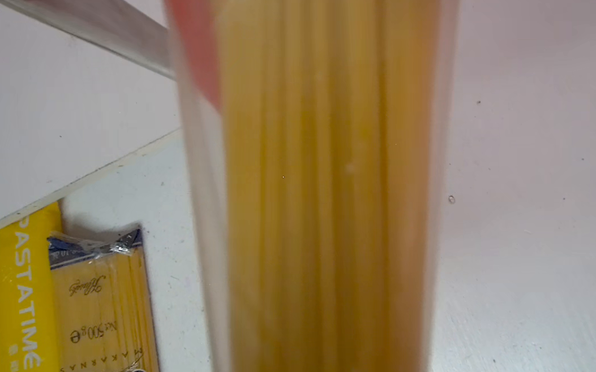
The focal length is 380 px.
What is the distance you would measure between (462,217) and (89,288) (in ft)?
1.032

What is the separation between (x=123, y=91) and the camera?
0.976 ft

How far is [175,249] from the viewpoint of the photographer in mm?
353

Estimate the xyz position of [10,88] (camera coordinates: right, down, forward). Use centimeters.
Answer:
(-24.7, -8.1, 33.4)

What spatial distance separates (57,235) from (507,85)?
407 millimetres

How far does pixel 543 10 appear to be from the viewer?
266mm

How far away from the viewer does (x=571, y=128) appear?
0.854 ft

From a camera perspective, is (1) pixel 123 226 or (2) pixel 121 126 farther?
(1) pixel 123 226

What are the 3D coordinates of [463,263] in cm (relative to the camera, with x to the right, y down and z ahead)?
(12.1, 5.2, 28.0)

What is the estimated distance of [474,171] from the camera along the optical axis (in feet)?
0.916

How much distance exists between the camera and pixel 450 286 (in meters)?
0.283

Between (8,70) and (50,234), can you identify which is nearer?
(8,70)

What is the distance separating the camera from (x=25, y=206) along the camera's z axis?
323 millimetres

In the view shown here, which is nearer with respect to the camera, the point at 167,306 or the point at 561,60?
the point at 561,60

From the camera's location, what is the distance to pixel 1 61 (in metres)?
0.339

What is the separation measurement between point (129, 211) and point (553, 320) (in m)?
0.355

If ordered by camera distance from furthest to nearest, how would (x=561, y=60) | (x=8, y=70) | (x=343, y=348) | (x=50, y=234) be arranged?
(x=50, y=234), (x=8, y=70), (x=561, y=60), (x=343, y=348)

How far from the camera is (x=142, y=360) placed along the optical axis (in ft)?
1.122

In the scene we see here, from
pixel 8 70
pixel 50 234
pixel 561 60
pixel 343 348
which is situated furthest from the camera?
pixel 50 234

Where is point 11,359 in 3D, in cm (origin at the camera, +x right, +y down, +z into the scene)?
(-25.2, 14.1, 36.8)

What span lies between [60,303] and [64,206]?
3.51 inches

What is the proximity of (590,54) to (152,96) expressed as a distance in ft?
1.062

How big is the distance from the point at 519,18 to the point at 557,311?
7.86 inches
